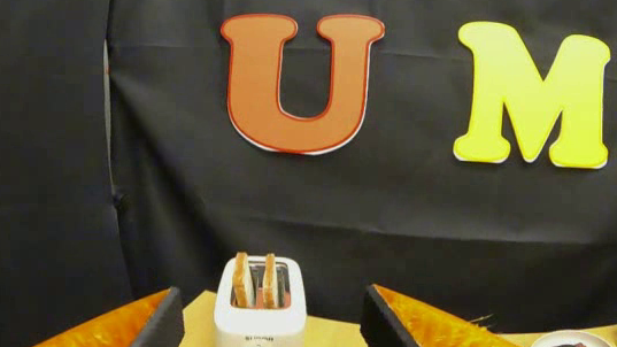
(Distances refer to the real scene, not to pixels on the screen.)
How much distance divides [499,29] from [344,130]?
38.8 centimetres

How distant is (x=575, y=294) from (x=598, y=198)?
0.863 feet

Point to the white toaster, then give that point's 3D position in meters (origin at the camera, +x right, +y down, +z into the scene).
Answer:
[260,323], at (-0.058, 0.216, 0.425)

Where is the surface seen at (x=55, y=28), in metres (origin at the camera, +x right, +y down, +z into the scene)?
(-0.514, -0.326, 0.558)

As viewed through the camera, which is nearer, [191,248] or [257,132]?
[257,132]

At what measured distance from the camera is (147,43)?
0.681 meters

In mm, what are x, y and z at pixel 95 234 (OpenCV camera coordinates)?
(-483, 171, 731)

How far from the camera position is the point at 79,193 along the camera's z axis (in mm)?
683

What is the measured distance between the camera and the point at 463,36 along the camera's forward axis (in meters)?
0.608

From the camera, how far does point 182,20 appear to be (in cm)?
67.1

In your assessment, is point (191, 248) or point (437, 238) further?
point (191, 248)

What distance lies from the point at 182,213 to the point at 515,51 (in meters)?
0.792

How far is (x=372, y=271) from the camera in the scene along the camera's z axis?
722 millimetres

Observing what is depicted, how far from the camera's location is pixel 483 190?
0.657m

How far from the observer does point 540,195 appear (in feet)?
2.065

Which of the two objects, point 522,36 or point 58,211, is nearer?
point 522,36

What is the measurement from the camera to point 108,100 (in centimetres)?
72.4

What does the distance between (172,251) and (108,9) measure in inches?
25.37
